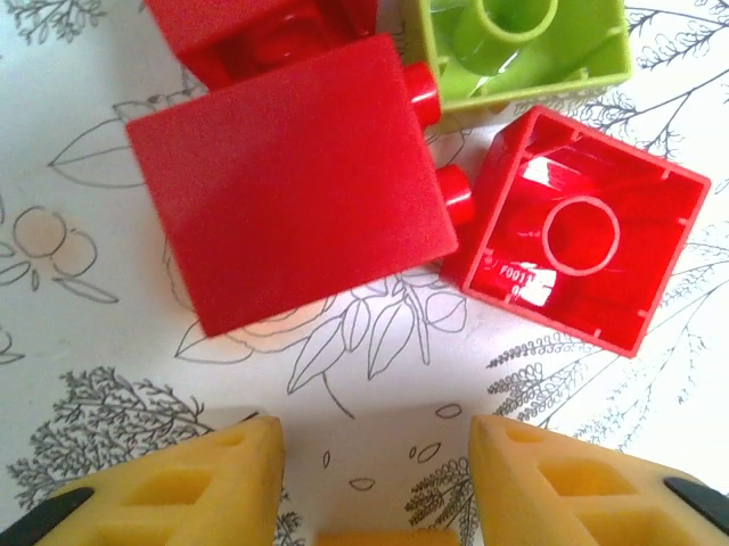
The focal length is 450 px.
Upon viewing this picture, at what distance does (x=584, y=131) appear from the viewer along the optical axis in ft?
0.224

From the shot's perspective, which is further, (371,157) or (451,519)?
(451,519)

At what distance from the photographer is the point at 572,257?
0.077m

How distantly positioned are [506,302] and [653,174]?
32 mm

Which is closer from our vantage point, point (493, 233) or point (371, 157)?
point (371, 157)

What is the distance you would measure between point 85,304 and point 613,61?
0.354ft

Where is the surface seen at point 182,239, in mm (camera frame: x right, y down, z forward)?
(-25, -5, 61)

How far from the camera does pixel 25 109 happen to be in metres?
0.088

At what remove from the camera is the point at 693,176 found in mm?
69

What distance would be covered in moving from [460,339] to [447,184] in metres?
0.042

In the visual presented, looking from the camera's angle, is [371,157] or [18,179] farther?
[18,179]

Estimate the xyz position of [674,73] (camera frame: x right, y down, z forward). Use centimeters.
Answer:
(6.4, -4.2, 9.1)

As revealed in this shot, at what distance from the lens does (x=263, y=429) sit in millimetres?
83

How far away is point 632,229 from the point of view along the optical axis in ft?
0.262

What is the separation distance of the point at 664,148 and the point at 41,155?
129mm

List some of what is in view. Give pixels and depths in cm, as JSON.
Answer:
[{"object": "flat-sided red block", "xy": [291, 188], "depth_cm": 6.0}, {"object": "hollow red block", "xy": [581, 245], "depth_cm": 7.7}]

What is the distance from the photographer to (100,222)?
0.090 m

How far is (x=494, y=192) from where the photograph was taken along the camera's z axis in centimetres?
7.2
